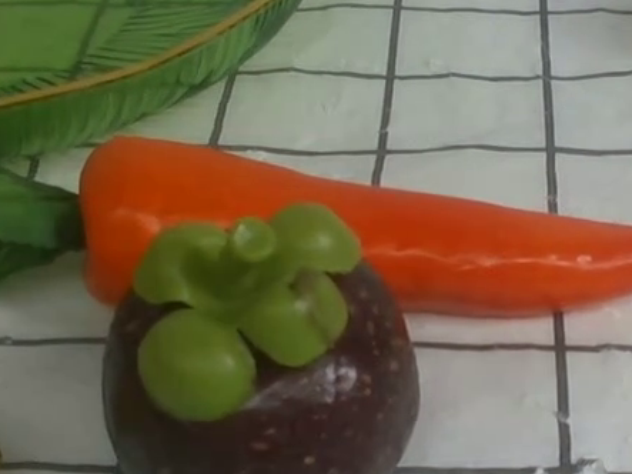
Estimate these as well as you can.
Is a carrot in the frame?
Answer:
yes
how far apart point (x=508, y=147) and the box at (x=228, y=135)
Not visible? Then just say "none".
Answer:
none
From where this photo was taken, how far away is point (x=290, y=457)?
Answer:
0.249 m
